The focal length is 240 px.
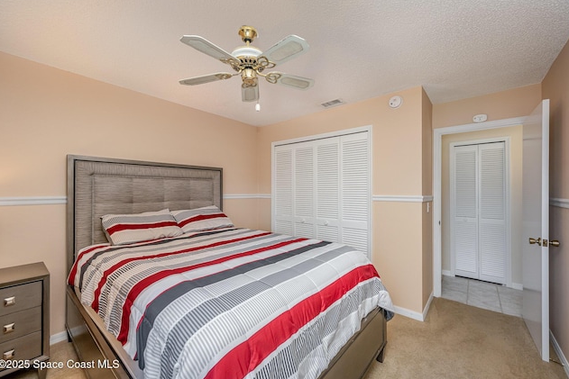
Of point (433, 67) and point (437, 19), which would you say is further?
point (433, 67)

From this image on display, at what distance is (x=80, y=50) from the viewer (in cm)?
200

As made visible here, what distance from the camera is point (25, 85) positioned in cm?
212

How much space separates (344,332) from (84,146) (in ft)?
9.50

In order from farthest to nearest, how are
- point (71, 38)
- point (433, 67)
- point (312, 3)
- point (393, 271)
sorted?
point (393, 271), point (433, 67), point (71, 38), point (312, 3)

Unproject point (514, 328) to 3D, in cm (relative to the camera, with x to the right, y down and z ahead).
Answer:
(231, 140, 242)

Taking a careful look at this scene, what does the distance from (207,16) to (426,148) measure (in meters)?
2.60

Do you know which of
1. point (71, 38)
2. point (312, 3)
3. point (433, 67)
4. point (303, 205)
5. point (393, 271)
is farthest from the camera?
point (303, 205)

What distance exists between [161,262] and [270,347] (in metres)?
1.01

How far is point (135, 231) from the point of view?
232 centimetres

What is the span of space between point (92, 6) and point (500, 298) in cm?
497

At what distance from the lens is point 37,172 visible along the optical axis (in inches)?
85.7

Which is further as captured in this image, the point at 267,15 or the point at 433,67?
the point at 433,67

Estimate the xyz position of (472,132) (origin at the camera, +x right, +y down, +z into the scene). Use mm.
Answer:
(2839, -855, 3628)

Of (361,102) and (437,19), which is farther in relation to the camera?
(361,102)

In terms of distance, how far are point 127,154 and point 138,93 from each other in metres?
0.73

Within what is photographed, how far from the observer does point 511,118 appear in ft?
8.70

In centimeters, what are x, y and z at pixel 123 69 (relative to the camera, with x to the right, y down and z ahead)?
(-153, -114, 230)

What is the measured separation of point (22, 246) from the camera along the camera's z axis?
2.10m

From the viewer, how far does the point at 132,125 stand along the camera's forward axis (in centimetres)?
277

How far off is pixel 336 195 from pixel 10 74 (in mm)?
3477

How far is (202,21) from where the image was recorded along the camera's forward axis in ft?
5.40

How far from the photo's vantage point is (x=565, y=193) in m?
1.87
